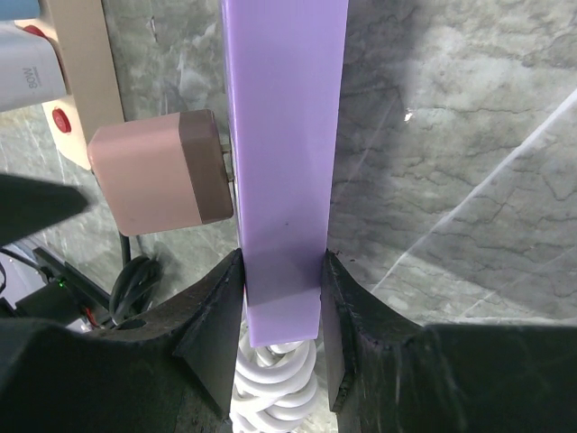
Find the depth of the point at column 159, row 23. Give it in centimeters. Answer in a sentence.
The distance between the lens and the point at column 159, row 23 is 17.6 centimeters.
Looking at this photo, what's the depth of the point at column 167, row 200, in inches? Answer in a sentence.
The camera is separated from the point at column 167, row 200 by 5.2 inches.
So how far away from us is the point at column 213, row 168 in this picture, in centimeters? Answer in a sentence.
Along the camera's viewing axis, the point at column 213, row 168 is 12.9 centimeters out.
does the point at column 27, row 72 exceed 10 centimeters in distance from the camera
Yes.
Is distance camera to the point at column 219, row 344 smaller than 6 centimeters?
No.
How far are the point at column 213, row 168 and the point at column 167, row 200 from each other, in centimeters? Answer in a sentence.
The point at column 213, row 168 and the point at column 167, row 200 sit about 2.2 centimeters from each other.
